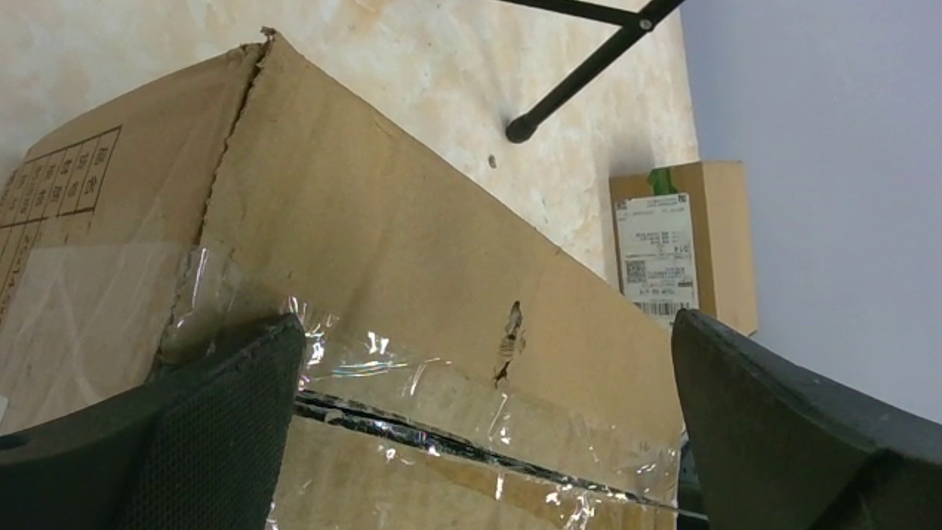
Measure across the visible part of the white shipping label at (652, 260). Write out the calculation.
Actual span ≈ 7.0 cm
Edges: (621, 263), (693, 257)
Span in pixels = sqrt((693 - 621)^2 + (263 - 257)^2) = 72 px
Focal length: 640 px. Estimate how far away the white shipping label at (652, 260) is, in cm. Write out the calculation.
Distance = focal length * actual span / span in pixels = 640 * 7.0 / 72 = 62.2 cm
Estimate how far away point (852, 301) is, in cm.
80.2
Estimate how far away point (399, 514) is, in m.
0.17
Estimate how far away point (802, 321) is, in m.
0.84
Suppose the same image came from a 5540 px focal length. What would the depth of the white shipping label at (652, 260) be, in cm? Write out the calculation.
Distance = focal length * actual span / span in pixels = 5540 * 7.0 / 72 = 538.6 cm
